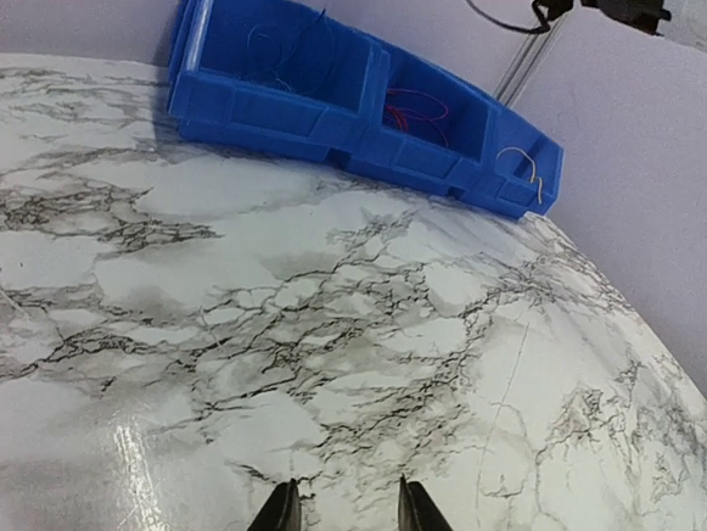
The approach-axis offset between the TCP and the blue bin at (439, 157) is 322 mm.
The arm's lateral step to align the jaws with the blue bin at (439, 157) is 86 mm right.
